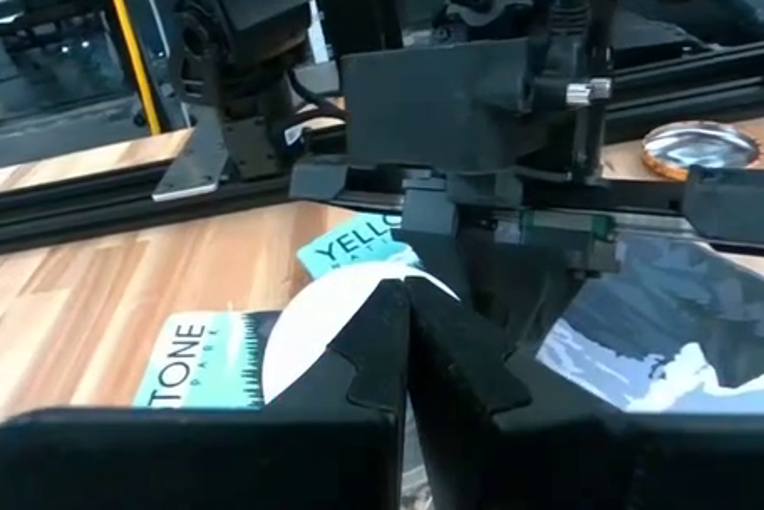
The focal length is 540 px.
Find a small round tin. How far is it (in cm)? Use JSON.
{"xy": [691, 143], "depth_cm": 30.6}
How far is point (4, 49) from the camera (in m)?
3.135
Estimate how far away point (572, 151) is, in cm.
17.5
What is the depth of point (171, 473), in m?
0.036
